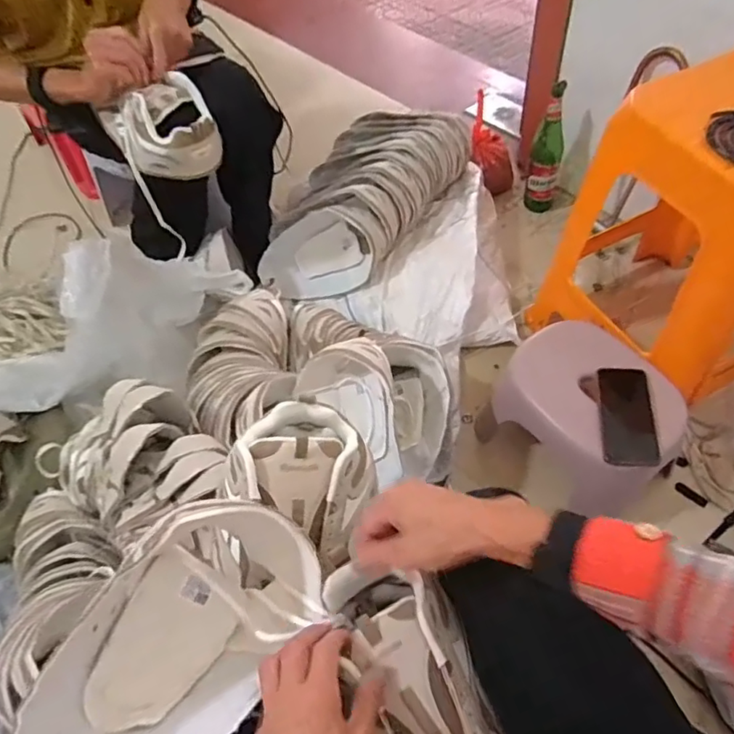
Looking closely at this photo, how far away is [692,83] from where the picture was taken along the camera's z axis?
736 mm

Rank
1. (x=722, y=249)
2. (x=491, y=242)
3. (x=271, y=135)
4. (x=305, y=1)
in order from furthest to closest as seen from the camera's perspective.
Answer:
(x=305, y=1)
(x=491, y=242)
(x=271, y=135)
(x=722, y=249)

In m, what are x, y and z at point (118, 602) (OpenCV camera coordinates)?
(-0.183, 0.178, 0.435)

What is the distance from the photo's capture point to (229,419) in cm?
82.1

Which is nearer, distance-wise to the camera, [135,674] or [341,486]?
[135,674]

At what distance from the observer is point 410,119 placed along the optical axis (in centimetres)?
123.5

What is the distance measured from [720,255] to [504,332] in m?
0.45

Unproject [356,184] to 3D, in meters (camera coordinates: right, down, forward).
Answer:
(-0.014, -0.343, 1.091)

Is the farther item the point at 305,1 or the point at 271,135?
the point at 305,1

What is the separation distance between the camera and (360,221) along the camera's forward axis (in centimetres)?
107.9

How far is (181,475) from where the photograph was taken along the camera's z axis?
702 mm

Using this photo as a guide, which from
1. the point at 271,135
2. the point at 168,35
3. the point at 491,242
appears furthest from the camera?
the point at 491,242

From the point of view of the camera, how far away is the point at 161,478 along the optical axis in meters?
0.71

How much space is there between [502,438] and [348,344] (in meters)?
0.40

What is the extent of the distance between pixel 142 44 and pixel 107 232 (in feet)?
1.92

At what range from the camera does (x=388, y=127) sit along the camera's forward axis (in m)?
1.20

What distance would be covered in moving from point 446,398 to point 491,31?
1783 millimetres

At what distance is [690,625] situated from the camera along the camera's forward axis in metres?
0.30

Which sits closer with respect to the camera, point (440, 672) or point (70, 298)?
point (440, 672)

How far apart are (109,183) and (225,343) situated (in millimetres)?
675

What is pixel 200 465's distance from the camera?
0.70 m

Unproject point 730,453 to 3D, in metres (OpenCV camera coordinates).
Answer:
(0.654, 0.155, 0.921)

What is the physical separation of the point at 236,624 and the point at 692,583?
35.3cm
